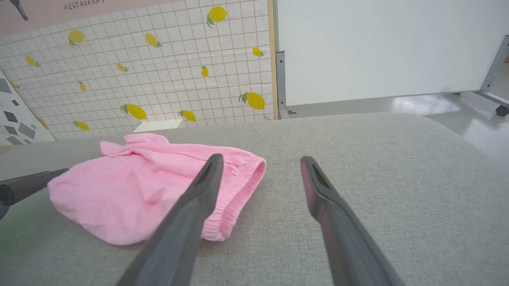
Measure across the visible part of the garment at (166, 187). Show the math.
True size ≈ 25.8 cm
Edge pixels: (49, 192), (258, 184)
Size in pixels = √((258 - 49)² + (192 - 184)²) = 209 px
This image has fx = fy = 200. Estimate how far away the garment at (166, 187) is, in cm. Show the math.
Depth = focal length × true size / size in pixels = 200 × 25.8 / 209 = 24.7 cm
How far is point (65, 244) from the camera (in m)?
0.22
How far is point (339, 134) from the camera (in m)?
0.35
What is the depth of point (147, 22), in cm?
72.9
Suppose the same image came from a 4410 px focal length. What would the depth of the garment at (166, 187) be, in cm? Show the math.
Depth = focal length × true size / size in pixels = 4410 × 25.8 / 209 = 544.4 cm
